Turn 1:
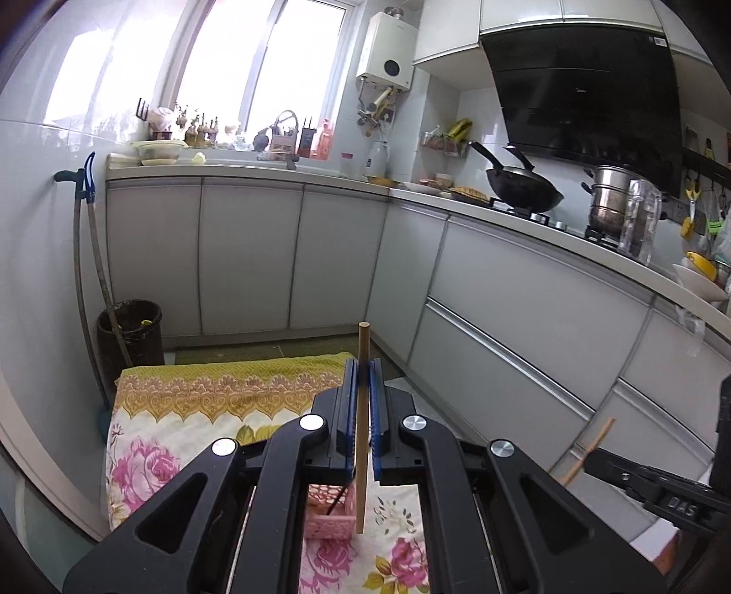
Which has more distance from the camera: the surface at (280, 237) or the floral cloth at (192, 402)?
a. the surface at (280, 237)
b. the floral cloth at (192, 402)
a.

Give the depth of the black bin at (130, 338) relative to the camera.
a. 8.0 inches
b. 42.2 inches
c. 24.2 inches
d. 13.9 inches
c.

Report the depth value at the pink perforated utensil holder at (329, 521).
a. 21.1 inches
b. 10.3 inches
b.

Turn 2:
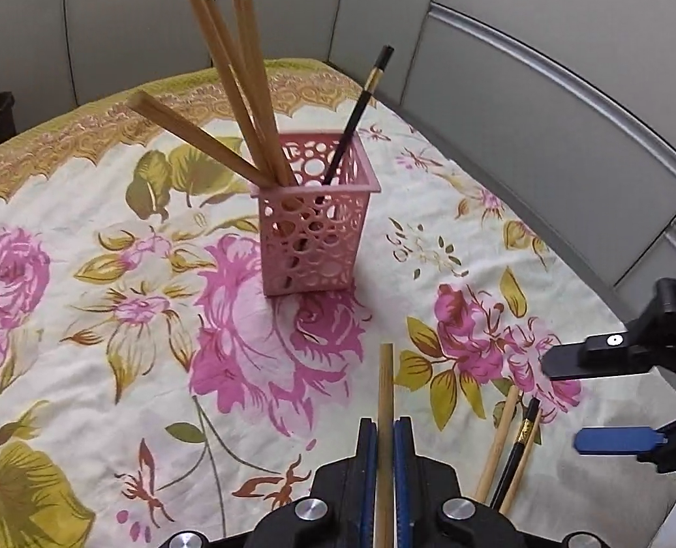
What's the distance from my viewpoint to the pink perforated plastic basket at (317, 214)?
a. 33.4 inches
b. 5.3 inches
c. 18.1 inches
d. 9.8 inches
d.

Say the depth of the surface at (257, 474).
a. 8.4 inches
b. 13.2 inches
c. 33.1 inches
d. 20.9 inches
a.

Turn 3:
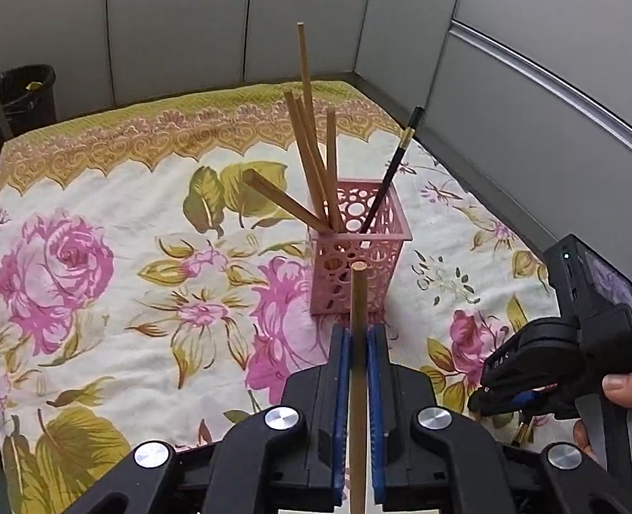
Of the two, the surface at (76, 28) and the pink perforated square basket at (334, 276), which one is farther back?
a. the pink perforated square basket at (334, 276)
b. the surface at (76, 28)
b.

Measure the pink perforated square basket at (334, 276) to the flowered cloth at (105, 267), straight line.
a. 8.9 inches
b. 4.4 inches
a.

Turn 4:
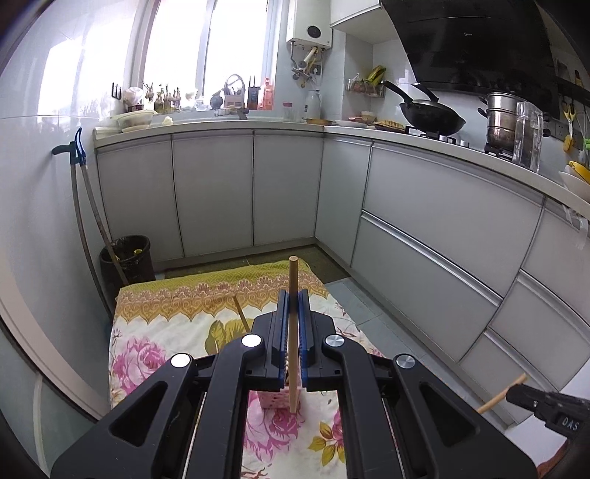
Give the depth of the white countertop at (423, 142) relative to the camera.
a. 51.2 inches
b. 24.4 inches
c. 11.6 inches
b.

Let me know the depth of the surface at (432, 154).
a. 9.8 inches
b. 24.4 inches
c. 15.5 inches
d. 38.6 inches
b.

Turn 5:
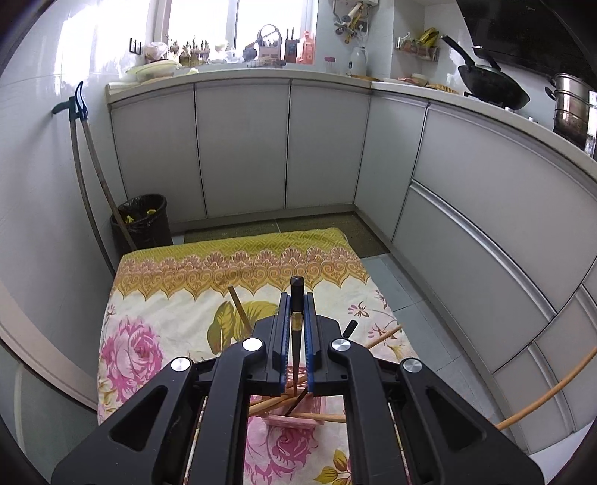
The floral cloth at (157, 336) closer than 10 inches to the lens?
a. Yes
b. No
b.

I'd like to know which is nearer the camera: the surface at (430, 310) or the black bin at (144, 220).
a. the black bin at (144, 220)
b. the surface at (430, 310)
a.

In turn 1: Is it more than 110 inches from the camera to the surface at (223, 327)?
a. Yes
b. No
b.

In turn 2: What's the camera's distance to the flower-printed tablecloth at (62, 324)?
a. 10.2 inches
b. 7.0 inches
a.

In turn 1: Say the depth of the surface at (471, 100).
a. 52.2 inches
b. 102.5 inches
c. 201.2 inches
a.

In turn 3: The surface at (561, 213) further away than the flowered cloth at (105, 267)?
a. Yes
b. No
a.

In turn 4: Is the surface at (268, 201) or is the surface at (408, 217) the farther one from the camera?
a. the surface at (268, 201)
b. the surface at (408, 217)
a.

